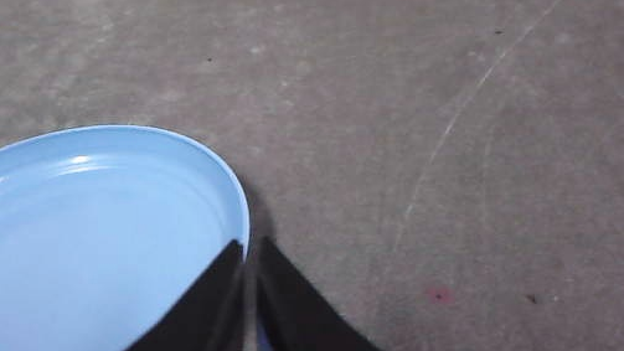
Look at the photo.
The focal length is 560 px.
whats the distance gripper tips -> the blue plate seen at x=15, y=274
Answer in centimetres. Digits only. 20.8
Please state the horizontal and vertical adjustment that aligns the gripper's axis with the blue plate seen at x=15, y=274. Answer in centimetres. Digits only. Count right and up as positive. (-11.9, -10.3)
